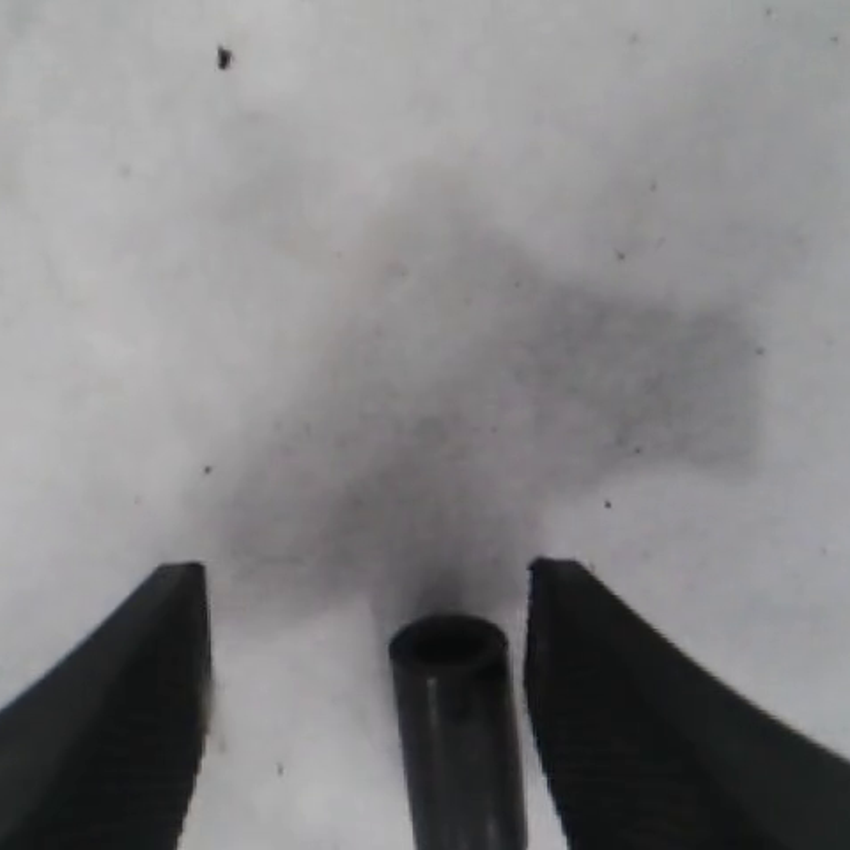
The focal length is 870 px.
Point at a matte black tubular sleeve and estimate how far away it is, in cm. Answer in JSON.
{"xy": [457, 734], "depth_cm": 12.4}
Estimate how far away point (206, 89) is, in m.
0.120
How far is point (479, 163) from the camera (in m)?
0.124
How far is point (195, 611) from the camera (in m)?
0.108
